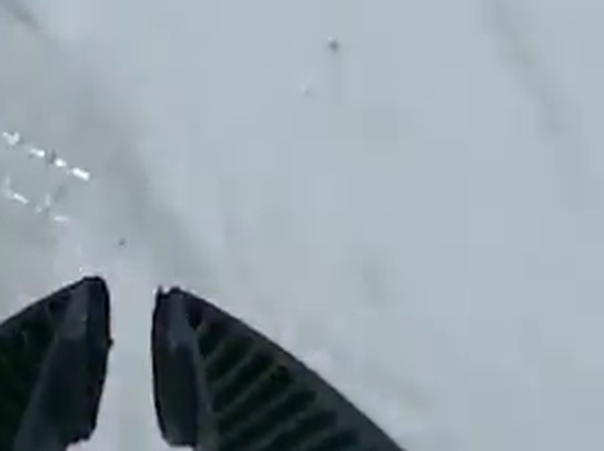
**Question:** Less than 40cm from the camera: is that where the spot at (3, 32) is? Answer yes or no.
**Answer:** yes

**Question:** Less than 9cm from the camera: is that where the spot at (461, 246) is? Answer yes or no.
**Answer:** no

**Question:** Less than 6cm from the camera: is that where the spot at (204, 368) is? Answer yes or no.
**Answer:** no

